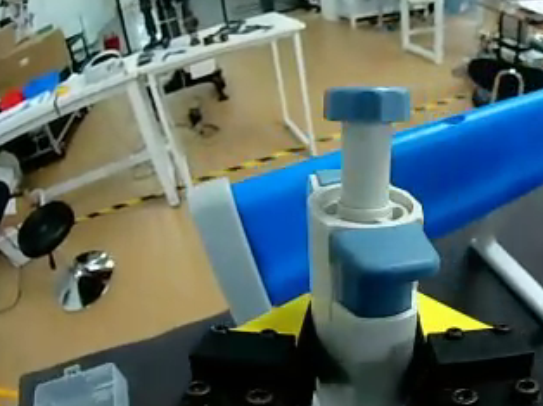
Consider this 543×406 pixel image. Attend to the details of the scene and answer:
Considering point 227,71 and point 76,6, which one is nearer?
point 227,71

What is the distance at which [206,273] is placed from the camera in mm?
1554

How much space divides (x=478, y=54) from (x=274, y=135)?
5.884 ft

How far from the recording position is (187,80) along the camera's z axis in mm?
2888

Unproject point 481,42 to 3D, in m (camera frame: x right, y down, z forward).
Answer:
(1.771, -1.385, 2.565)

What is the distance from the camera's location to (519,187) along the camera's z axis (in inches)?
8.13

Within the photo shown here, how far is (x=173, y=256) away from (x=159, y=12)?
1945mm

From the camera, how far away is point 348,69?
9.571 feet

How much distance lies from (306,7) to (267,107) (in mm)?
3555

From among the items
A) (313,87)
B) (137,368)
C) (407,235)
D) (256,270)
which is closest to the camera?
(407,235)

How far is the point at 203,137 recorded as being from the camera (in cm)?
246.6

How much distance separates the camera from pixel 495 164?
0.643ft

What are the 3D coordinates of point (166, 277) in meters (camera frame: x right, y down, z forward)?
(-0.476, 0.334, 1.582)

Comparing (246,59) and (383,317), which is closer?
(383,317)

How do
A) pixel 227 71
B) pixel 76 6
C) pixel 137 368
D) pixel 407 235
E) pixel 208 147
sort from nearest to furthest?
pixel 407 235, pixel 137 368, pixel 208 147, pixel 227 71, pixel 76 6

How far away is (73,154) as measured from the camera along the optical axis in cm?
271.4

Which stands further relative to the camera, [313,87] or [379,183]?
[313,87]

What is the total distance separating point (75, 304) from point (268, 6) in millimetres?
5166

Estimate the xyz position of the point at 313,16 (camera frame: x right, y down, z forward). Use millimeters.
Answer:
(507, -2615, 4678)

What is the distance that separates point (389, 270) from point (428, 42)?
12.730ft

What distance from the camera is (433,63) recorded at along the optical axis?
2.782 metres

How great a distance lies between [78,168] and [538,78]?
2.864 m

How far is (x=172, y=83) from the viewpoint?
2957 millimetres
